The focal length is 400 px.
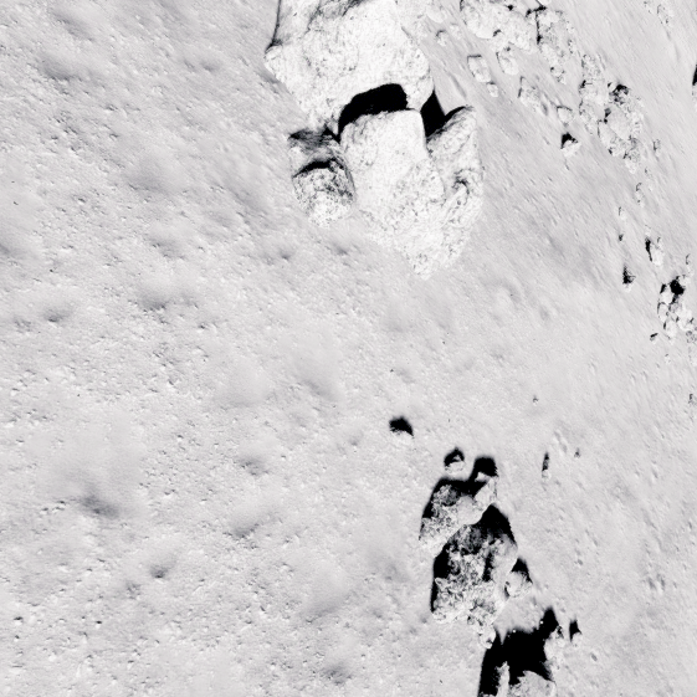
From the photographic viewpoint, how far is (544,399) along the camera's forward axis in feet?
41.9

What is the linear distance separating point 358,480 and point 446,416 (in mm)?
3123

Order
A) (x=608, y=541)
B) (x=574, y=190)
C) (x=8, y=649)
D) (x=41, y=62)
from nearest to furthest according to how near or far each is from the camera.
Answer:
(x=8, y=649)
(x=41, y=62)
(x=608, y=541)
(x=574, y=190)

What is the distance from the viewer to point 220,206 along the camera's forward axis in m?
7.68

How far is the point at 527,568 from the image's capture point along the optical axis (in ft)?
35.9

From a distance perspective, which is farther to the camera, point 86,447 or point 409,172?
point 409,172

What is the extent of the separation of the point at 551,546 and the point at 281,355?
996 centimetres

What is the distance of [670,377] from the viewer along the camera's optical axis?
18.5m

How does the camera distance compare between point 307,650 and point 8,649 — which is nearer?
point 8,649

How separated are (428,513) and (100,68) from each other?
36.0ft

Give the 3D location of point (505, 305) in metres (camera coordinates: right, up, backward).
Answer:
(4.74, 1.31, -12.39)

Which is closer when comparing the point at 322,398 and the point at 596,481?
the point at 322,398

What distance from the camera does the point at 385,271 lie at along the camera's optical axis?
981 centimetres

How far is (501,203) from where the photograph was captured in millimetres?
13154

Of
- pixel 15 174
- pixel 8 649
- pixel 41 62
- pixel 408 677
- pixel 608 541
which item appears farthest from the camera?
pixel 608 541

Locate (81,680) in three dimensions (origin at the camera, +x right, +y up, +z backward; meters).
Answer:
(-3.58, -4.44, -5.06)

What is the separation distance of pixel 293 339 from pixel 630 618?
1500cm

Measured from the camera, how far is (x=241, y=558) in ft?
21.8

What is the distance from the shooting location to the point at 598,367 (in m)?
14.9

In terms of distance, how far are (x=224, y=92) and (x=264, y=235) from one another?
3.15 metres

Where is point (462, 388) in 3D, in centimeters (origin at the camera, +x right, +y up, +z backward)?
(302, -107, -1072)

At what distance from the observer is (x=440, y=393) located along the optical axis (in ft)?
33.5

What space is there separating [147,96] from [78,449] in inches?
252
